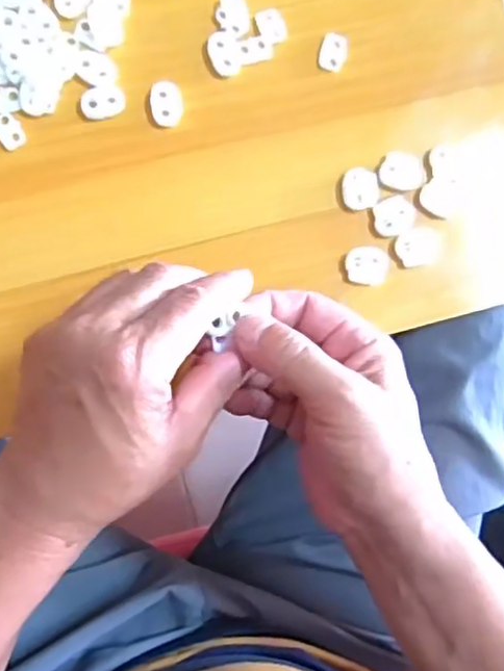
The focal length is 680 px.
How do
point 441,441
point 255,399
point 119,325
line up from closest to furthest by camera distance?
1. point 119,325
2. point 255,399
3. point 441,441

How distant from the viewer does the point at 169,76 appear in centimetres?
37.5

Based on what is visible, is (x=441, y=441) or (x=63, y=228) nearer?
(x=63, y=228)

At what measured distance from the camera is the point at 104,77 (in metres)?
0.369

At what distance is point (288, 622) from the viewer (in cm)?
43.0

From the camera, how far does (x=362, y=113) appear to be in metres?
0.387

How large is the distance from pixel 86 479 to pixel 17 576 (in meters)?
0.053

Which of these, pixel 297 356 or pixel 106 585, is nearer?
pixel 297 356

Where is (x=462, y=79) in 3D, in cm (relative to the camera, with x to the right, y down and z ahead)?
(11.6, -14.1, 39.5)

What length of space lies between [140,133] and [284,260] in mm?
105

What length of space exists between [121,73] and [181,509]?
1.923ft

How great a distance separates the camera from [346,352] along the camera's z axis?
0.328 m

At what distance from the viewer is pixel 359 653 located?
417 millimetres

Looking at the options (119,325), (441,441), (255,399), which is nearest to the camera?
(119,325)

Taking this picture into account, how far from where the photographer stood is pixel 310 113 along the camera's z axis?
384mm

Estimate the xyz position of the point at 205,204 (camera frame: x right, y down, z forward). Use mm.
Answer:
(-26, -72, 382)

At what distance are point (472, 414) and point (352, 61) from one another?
21.6 centimetres

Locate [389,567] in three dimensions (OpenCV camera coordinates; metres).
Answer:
(0.064, 0.108, 0.308)

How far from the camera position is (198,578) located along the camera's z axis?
0.444 m

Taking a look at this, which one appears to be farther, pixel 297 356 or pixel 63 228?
pixel 63 228

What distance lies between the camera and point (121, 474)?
27.3cm

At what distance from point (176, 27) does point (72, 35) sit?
5.6cm

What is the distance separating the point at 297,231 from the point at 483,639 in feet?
0.751
